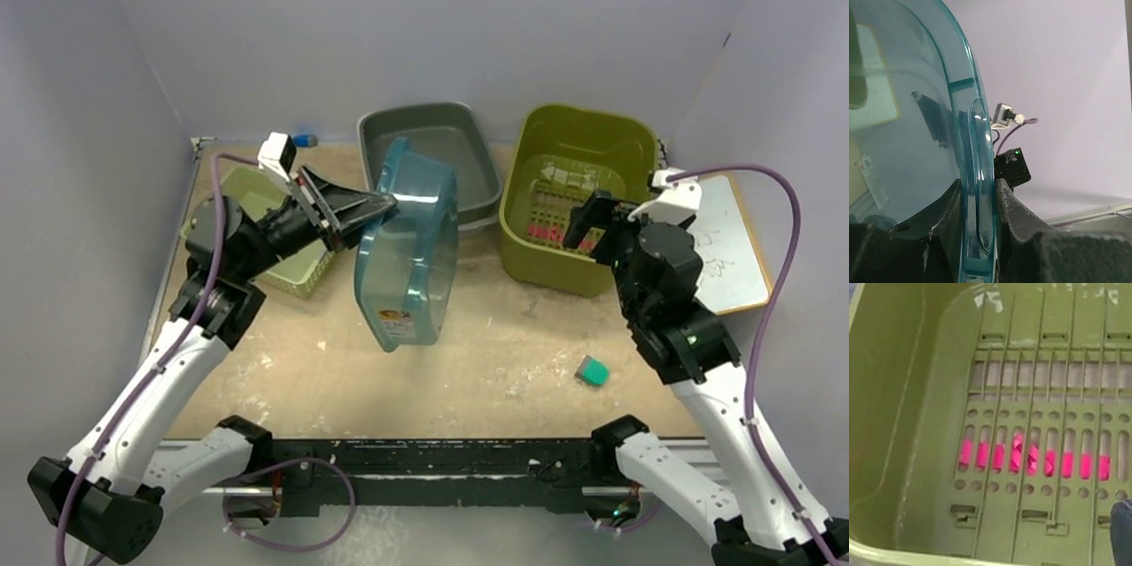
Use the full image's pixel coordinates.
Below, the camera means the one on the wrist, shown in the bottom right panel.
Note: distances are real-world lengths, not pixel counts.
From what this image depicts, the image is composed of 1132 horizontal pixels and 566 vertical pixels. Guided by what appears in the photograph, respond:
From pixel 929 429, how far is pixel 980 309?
151 mm

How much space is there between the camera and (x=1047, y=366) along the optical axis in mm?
549

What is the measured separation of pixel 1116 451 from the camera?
489 millimetres

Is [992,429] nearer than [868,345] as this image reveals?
No

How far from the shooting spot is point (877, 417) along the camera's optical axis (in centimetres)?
45.4

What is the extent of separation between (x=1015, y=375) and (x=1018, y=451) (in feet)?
0.26

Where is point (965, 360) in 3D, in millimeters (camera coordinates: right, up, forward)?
(-27, 66, 566)

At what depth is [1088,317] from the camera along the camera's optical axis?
0.57m

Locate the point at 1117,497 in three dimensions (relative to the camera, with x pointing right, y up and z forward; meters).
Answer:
(0.109, -0.064, 0.470)

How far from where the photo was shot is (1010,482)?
0.49 meters

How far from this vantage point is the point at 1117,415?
0.51 metres

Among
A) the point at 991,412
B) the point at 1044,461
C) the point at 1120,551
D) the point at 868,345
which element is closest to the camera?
the point at 1120,551

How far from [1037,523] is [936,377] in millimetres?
191

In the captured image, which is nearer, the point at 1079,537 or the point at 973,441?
the point at 1079,537

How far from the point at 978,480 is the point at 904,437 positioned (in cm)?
8.1

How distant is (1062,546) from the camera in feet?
1.47

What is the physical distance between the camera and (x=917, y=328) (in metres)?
0.54

